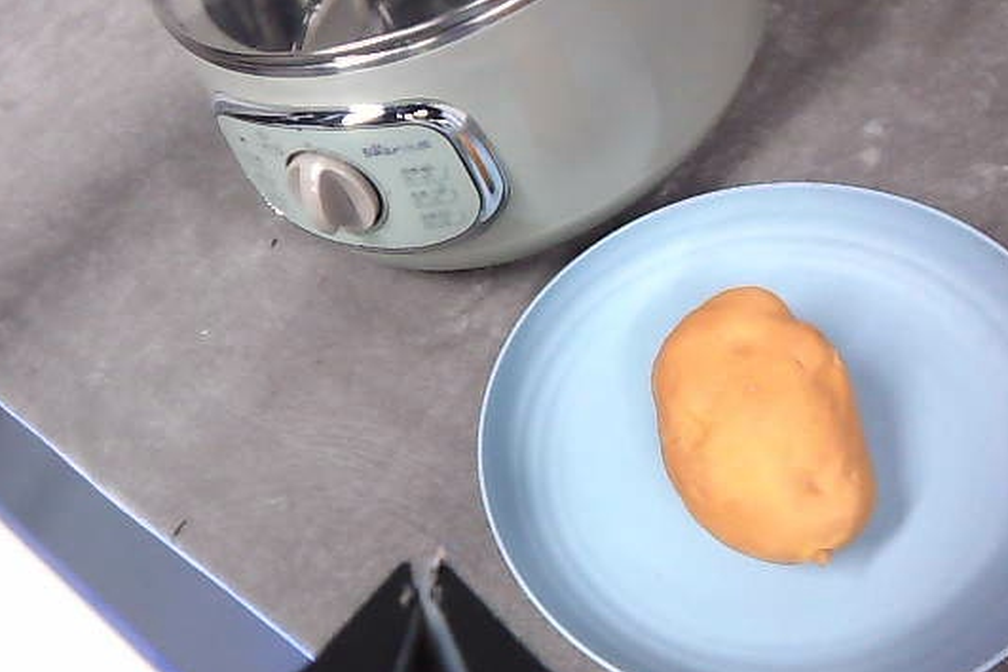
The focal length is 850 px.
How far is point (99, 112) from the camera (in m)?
0.57
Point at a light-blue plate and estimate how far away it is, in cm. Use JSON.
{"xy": [579, 477], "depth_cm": 33.2}
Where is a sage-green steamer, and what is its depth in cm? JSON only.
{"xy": [560, 118], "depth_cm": 30.5}
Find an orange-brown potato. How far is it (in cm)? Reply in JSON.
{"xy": [762, 426], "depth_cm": 25.8}
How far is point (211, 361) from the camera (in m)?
0.43
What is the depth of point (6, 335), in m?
0.50
